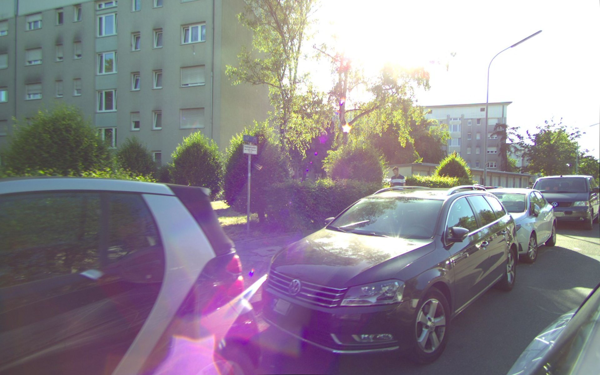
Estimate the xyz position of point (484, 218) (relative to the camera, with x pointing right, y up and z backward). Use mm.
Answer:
(2593, -463, -4269)

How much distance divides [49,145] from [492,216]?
24.2ft

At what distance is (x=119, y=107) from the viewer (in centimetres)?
2199

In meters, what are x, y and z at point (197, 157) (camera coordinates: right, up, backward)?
(-4.05, 1.06, -12.79)

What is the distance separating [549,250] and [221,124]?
17.2 meters

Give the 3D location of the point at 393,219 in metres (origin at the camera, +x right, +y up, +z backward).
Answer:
(1.47, -0.52, -4.69)

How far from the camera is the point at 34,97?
24.8m

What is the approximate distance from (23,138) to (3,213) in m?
5.60

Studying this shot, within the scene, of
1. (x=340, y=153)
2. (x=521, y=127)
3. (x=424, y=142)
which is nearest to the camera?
(x=340, y=153)

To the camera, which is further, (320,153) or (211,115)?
(320,153)

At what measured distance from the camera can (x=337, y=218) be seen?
4.15 metres

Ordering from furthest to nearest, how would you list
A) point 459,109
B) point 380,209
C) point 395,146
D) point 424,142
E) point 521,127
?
1. point 459,109
2. point 521,127
3. point 424,142
4. point 395,146
5. point 380,209

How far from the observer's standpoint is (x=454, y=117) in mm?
60814

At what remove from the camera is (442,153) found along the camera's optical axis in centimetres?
4208

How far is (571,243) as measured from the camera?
7.92 meters

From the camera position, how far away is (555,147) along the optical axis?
42778mm

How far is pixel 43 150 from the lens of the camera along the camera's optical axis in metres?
5.63

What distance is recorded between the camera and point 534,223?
6.11m

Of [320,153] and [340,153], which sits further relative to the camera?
[320,153]

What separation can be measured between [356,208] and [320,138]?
190 ft

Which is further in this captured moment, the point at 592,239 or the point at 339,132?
the point at 339,132

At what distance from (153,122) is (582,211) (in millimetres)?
22937

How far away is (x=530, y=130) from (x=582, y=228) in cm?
4522
